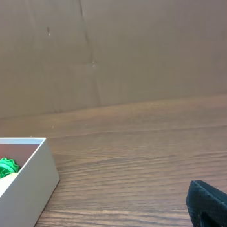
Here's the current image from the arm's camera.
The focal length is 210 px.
Tell me which way, left or right, the TCP should go for the container at pixel 35,181. left
Suppose you drive the end effector forward by 10 inches. Would you still come up short of the container at pixel 35,181? no
